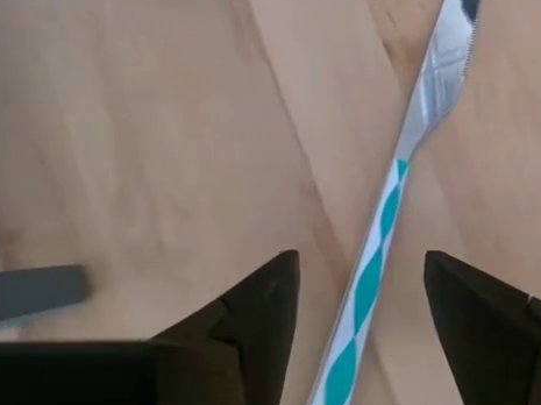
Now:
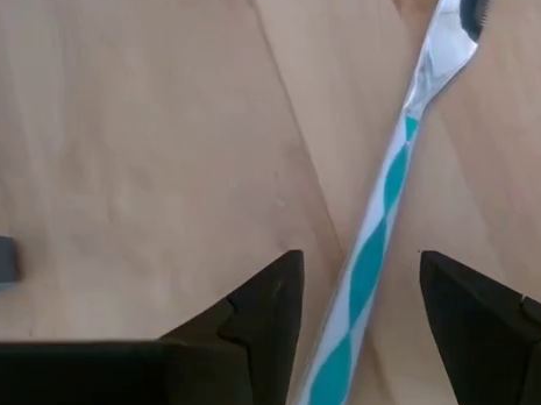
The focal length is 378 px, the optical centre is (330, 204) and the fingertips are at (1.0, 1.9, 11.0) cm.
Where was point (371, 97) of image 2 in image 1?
[369, 140]
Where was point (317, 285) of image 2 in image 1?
[326, 299]
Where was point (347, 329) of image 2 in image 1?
[352, 334]
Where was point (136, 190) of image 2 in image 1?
[178, 222]
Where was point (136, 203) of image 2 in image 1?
[179, 233]
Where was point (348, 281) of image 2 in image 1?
[353, 293]
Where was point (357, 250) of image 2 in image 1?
[360, 270]
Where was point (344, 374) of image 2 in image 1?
[350, 373]
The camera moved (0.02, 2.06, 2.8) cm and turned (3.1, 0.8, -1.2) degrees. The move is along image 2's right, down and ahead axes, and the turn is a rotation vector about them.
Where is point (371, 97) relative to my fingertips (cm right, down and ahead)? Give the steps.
Match in image 1: (369, 140)
Lens distortion: small
Without the rotation = (369, 140) rotated by (-3.1, -0.8, 1.2) degrees = (365, 162)
Shift in y = 162 - 97 = 65 px
Pixels from centre = 162 - 204 = -42 px
Depth = (focal length * move down - pixels from centre * move ahead) / shift = (378 * 2.06 - (-42) * 2.8) / 65 = (778.68 - (-117.6)) / 65 = 896.28 / 65 = 13.8 cm
Right of the camera = (x - centre x) * depth / focal length = (371 - 330) * 13.8 / 378 = 1.5 cm
Down from the camera = (y - centre y) * depth / focal length = (97 - 204) * 13.8 / 378 = -3.9 cm
From the fingertips = (right, down, depth) - fingertips = (1.5, -3.9, 13.8) - (1.0, 1.9, 11.0) = (0.5, -5.8, 2.8) cm
Between the fingers? no
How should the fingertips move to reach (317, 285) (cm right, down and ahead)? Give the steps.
Match in image 1: (326, 299)
Lens distortion: small
Without the rotation = (326, 299) rotated by (-3.1, -0.8, 1.2) degrees = (318, 321)
Shift in y = 321 - 285 = 36 px
Pixels from centre = 321 - 204 = 117 px
Depth = (focal length * move down - pixels from centre * move ahead) / shift = (378 * 2.06 - 117 * 2.8) / 36 = (778.68 - 327.6) / 36 = 451.08 / 36 = 12.5 cm
Right of the camera = (x - centre x) * depth / focal length = (317 - 330) * 12.5 / 378 = -0.4 cm
Down from the camera = (y - centre y) * depth / focal length = (285 - 204) * 12.5 / 378 = 2.7 cm
From the fingertips = (right, down, depth) - fingertips = (-0.4, 2.7, 12.5) - (1.0, 1.9, 11.0) = (-1.4, 0.8, 1.5) cm
Between the fingers? maybe
